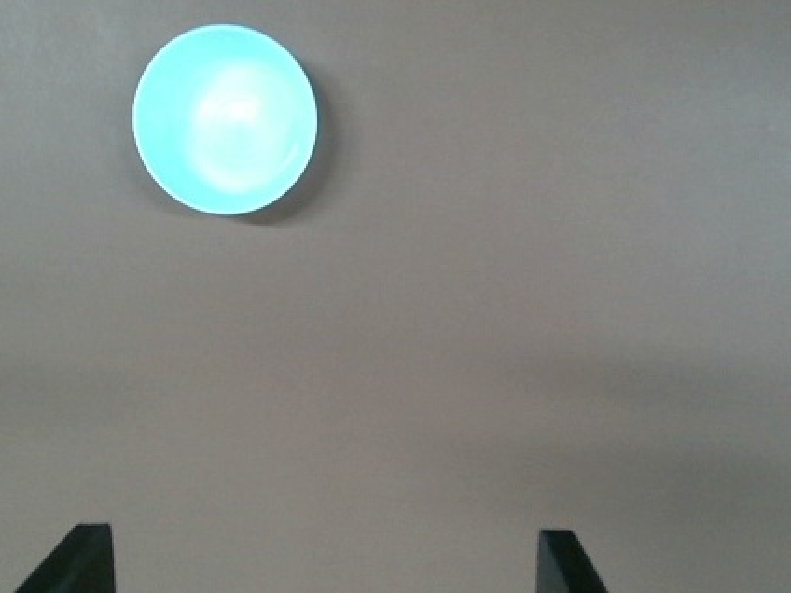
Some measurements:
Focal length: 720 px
- Along the gripper frame's vertical axis, how far is the blue bowl at 228,116 from where the gripper points (inches)? Round it.
- Offset is 5 inches up.
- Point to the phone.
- There isn't a phone in this view.
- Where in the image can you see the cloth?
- I don't see any cloth in this image.
